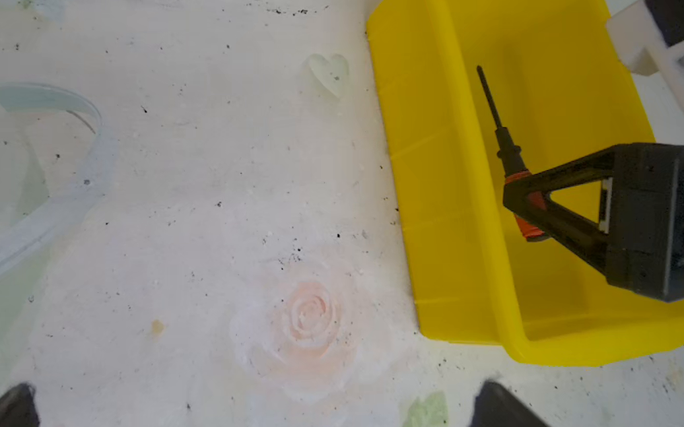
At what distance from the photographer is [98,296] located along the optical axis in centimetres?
20.6

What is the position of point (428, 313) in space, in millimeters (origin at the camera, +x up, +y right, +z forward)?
(-55, 49, 293)

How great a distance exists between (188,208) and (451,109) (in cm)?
15.8

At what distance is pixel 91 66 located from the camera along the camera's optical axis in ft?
0.735

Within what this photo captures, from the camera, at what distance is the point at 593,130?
1.229 feet

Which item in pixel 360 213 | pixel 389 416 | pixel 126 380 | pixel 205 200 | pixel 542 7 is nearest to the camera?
pixel 126 380

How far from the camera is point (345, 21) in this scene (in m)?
0.332

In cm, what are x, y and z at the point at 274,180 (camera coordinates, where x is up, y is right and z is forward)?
(2.0, -4.3, 27.1)

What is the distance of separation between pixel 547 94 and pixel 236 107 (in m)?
0.272

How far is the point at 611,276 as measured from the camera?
248mm

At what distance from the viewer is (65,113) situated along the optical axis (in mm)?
212

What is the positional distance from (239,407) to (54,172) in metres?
0.147

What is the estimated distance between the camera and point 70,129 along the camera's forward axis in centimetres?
21.2

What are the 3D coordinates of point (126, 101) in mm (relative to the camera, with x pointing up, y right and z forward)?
(59, -123, 231)

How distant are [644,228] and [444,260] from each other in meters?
0.092

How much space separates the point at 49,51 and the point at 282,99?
0.141 m

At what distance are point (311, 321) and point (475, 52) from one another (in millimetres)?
262

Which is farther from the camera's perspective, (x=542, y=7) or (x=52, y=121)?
(x=542, y=7)

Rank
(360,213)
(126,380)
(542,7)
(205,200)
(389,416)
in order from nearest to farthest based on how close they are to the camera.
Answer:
(126,380) → (205,200) → (389,416) → (360,213) → (542,7)

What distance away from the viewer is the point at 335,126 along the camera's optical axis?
1.001ft

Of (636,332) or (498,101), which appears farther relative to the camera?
(498,101)

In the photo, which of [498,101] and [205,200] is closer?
[205,200]

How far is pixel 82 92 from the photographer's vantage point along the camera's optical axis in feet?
0.718
